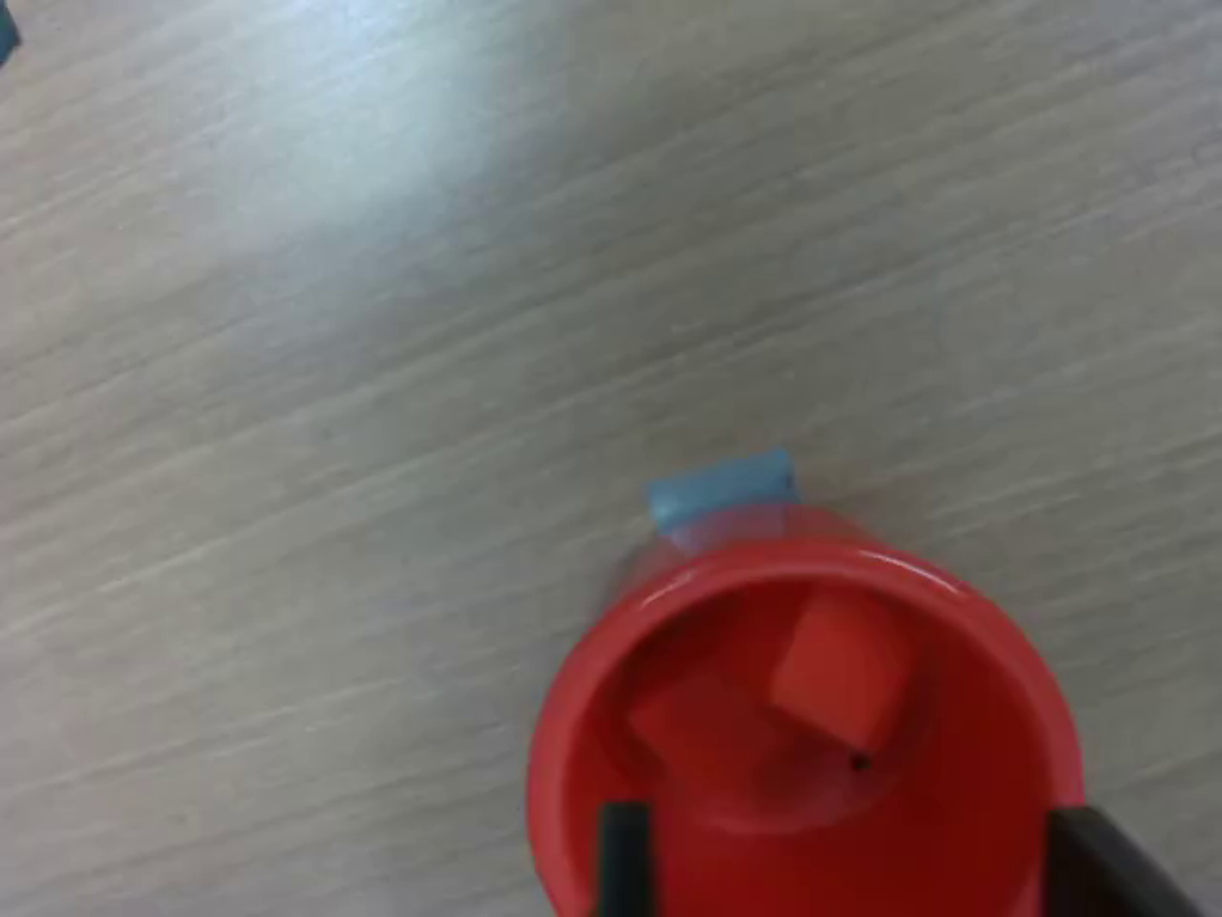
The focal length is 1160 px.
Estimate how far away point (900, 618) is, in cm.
26.2
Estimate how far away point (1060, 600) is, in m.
0.27
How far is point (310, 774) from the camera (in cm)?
28.7
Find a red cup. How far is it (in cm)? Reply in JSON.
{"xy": [846, 740], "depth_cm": 27.1}
